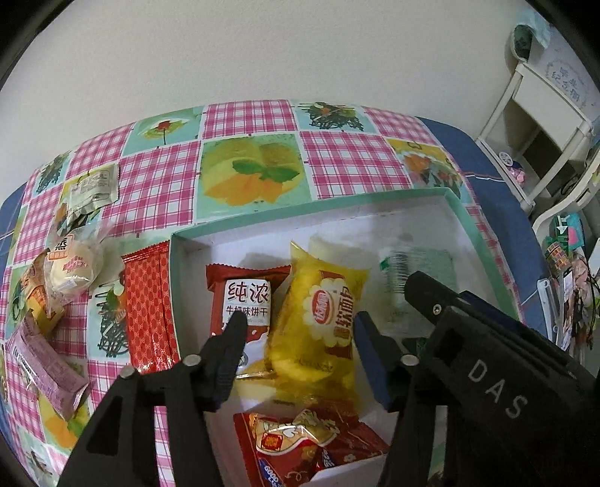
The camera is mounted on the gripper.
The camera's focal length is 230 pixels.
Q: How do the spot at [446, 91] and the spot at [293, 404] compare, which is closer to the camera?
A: spot at [293, 404]
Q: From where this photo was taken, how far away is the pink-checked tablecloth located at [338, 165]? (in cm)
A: 23.7
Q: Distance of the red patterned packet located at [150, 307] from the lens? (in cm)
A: 14.8
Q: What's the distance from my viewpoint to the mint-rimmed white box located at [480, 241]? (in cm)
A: 19.1
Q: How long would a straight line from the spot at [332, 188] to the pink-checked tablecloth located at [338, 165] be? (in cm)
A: 3.5
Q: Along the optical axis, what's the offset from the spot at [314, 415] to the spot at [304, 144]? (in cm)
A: 13.8
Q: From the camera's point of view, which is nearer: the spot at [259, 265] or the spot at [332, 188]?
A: spot at [259, 265]
